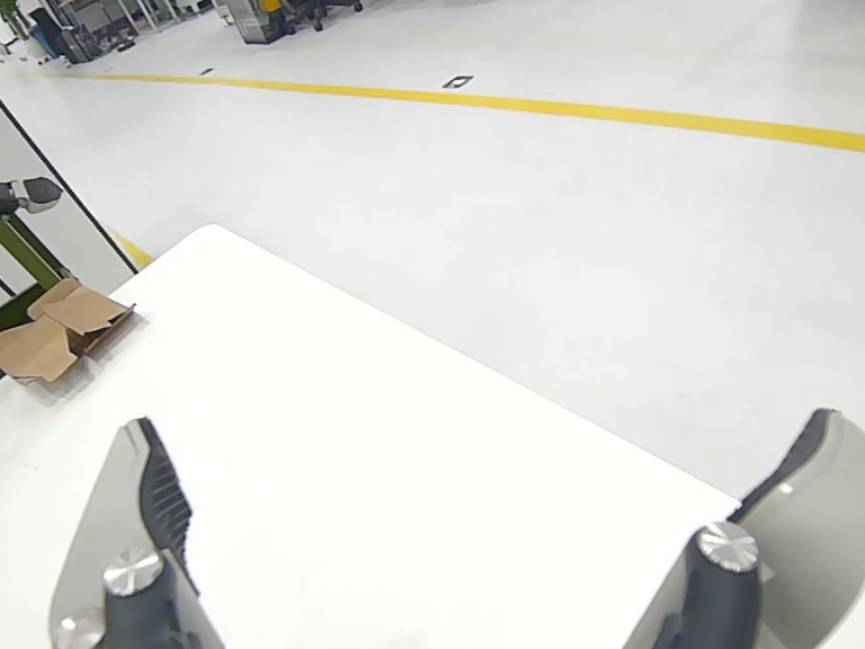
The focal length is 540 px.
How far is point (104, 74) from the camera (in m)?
3.261
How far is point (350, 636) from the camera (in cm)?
33.6
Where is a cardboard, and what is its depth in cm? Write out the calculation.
Pixel: (72, 319)
Endpoints: (5, 371), (102, 296)
Size in pixels = sqrt((102 - 5)^2 + (371 - 296)^2) = 123 px
Real size: about 13.0 cm
Distance from the camera = focal length * real size / size in pixels = 540 * 13.0 / 123 = 57.1 cm
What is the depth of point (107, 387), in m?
0.561
